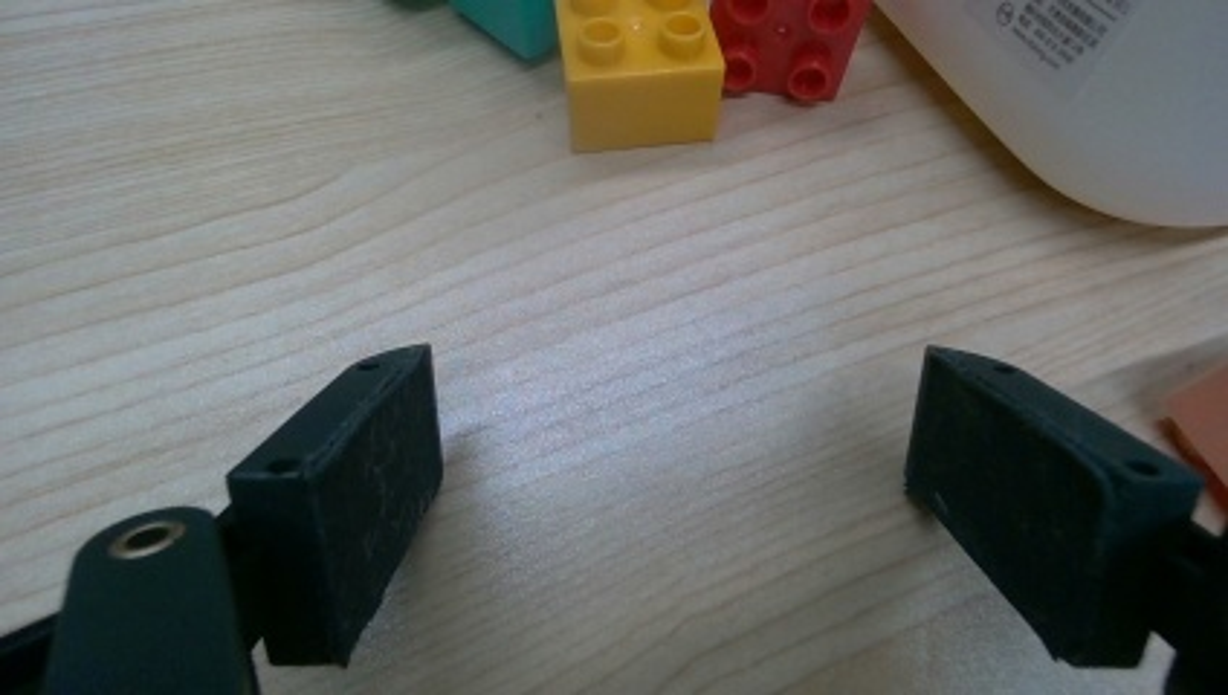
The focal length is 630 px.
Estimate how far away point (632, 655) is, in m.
0.090
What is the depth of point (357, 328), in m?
0.116
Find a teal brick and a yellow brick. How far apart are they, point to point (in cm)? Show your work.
Teal brick: pixel (531, 41), depth: about 14.5 cm
Yellow brick: pixel (638, 44), depth: about 12.5 cm
Difference across the image: about 2.6 cm
Depth difference = 14.5 - 12.5 = 2.0 cm
Total distance = sqrt(difference across the image^2 + depth difference^2) = sqrt(2.6^2 + 2.0^2) = 3.3 cm
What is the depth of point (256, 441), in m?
0.104
